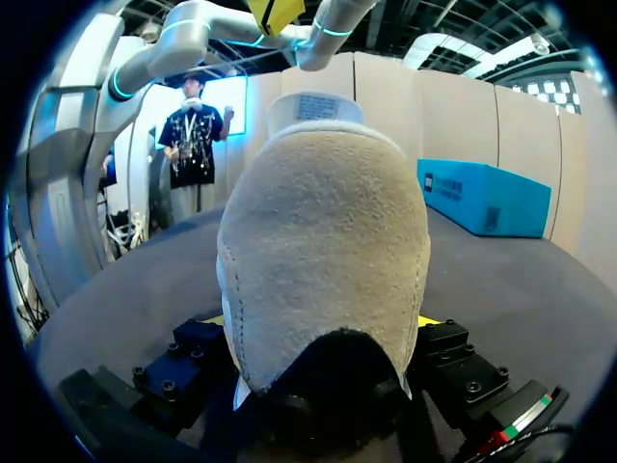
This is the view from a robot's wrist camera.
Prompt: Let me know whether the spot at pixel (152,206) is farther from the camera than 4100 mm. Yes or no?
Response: no

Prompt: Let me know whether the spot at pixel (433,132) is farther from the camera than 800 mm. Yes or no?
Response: yes

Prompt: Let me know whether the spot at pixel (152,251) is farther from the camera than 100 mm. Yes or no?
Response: yes

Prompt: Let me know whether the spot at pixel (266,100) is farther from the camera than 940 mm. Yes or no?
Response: yes

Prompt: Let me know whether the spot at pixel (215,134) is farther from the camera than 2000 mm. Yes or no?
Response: no

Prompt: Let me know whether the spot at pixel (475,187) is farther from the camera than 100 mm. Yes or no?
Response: yes

